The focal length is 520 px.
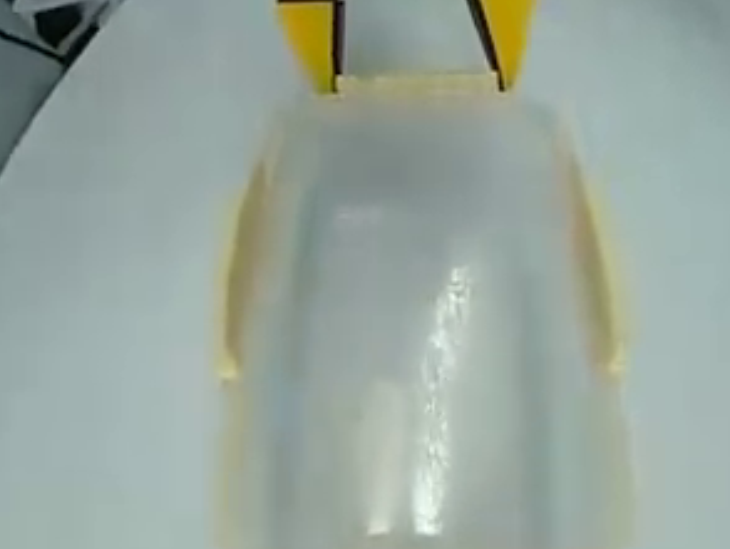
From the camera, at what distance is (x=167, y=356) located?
8.89 inches

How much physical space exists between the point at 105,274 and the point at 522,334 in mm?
208

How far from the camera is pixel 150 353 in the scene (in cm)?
22.7

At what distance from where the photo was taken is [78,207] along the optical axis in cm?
27.8

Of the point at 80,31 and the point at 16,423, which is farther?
the point at 80,31

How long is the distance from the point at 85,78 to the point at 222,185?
7.68 inches

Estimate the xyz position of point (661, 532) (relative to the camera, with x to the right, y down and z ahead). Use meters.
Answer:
(0.124, 0.105, 0.173)

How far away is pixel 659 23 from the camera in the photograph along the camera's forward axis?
14.87 inches

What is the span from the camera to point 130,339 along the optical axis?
0.758 ft

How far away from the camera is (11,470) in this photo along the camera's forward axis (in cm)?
19.8

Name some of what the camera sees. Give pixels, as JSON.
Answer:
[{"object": "container", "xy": [420, 314]}]

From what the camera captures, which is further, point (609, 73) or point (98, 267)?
point (609, 73)

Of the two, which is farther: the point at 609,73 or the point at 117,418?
the point at 609,73

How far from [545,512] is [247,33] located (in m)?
0.37

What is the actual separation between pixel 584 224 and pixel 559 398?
0.10m

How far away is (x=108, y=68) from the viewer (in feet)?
1.16

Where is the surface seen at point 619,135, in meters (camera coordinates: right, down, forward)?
(0.156, -0.092, 0.293)

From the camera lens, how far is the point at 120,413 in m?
0.21
